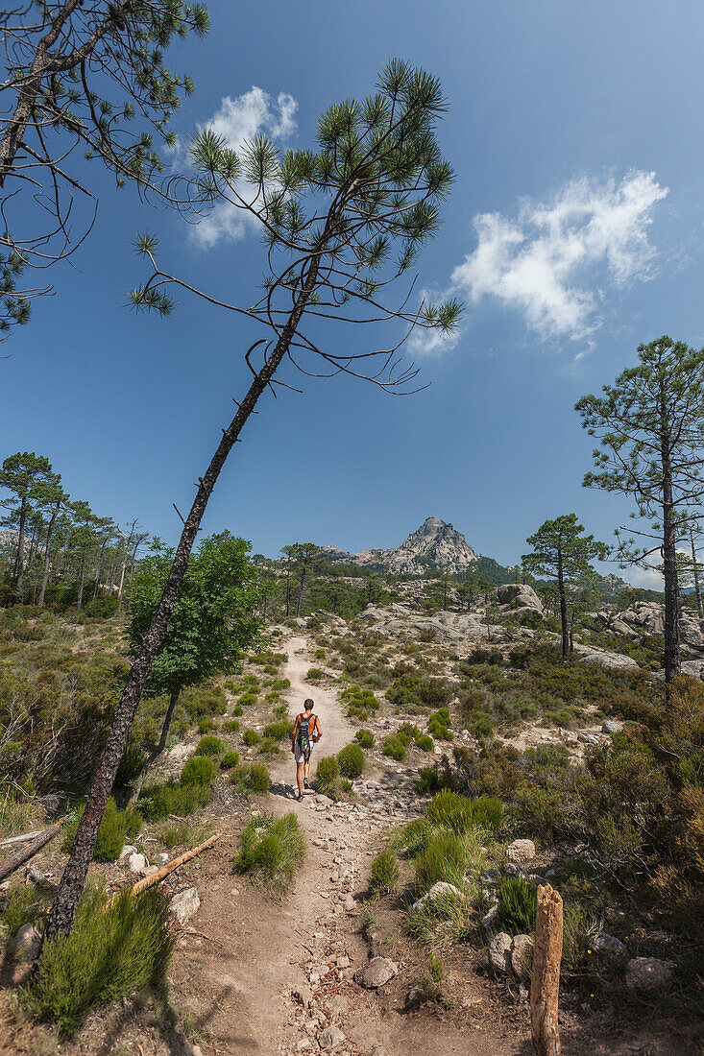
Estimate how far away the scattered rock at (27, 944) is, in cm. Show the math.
Edge pixels: (27, 923), (27, 961)
Physical size ≈ 30.4 cm
Size in pixels = 961 - 923 = 38 px
Focal length ≈ 380 px
Distance = focal length × physical size / size in pixels = 380 × 30.4 / 38 = 304.0 cm
